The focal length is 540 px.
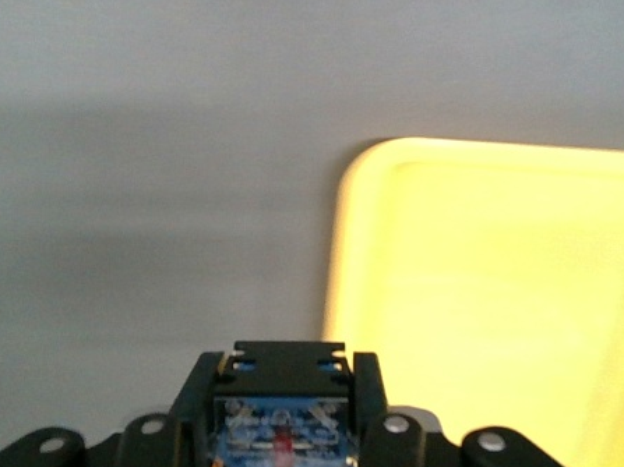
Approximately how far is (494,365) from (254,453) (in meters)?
0.317

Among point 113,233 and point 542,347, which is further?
point 542,347

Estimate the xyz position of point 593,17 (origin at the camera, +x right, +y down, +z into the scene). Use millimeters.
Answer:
(170, -130, 315)

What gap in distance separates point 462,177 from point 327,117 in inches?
3.82

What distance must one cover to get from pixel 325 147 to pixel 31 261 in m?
0.214

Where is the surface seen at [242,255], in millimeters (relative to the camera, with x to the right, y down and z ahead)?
(-47, 15, 370)

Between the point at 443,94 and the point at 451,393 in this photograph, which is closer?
the point at 443,94

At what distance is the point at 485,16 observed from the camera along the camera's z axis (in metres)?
0.312

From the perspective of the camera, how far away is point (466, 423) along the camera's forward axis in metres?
0.432

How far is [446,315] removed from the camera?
392 millimetres

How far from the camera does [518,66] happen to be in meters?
0.325

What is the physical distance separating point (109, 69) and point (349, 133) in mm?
151

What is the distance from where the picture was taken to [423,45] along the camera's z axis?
1.043ft

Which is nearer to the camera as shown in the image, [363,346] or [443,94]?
[443,94]

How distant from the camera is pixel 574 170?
326mm

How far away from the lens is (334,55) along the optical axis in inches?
12.53

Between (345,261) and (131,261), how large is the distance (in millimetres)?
147

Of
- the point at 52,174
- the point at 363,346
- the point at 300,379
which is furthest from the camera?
the point at 363,346

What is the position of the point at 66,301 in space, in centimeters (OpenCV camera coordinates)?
(-17.2, 4.8, 38.0)

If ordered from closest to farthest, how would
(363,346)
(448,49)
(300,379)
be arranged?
1. (300,379)
2. (448,49)
3. (363,346)

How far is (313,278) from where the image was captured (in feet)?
1.241

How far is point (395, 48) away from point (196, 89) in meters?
0.123

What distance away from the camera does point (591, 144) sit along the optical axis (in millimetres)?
346
